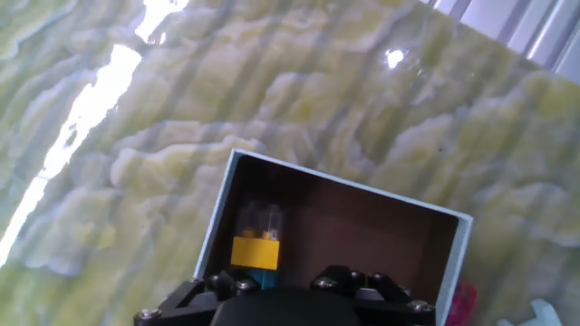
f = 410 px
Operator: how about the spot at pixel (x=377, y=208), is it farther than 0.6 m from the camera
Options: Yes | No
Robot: No
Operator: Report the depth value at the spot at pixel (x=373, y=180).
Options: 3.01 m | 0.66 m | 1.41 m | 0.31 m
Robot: 0.31 m
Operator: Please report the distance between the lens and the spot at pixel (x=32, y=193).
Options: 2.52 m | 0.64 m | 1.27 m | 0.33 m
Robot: 0.33 m
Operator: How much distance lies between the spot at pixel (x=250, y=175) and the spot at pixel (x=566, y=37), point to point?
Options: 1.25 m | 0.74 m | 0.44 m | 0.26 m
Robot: 0.26 m
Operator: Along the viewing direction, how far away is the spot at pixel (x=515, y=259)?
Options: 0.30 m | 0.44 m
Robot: 0.30 m
